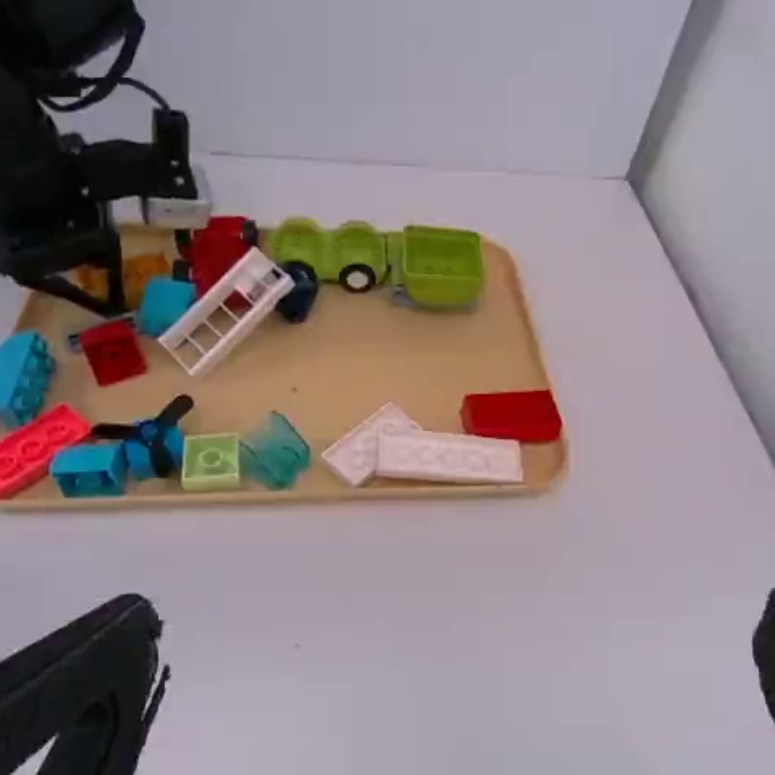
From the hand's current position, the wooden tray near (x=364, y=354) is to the left.
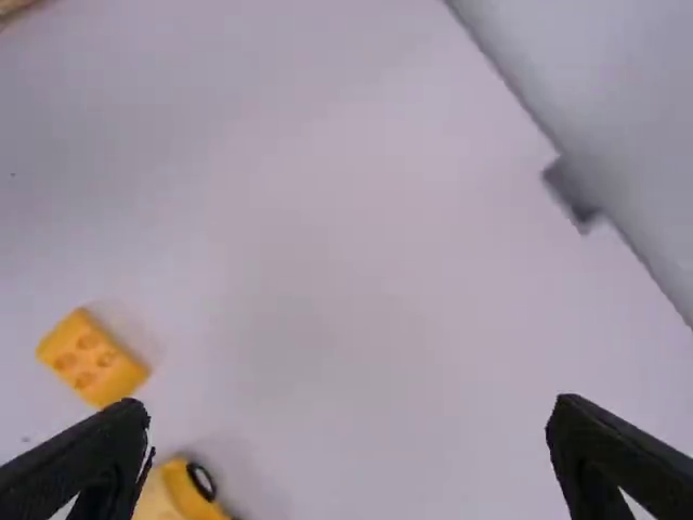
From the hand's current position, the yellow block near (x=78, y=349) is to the left.
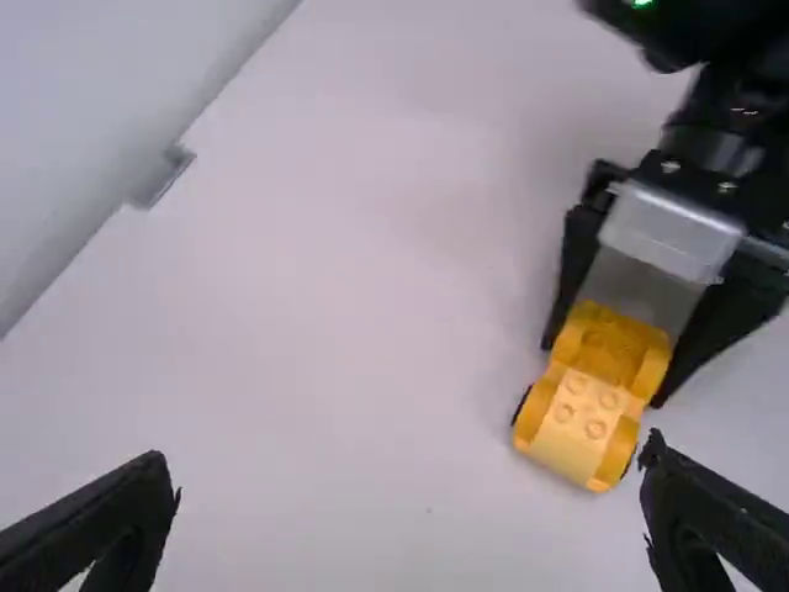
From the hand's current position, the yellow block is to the right.
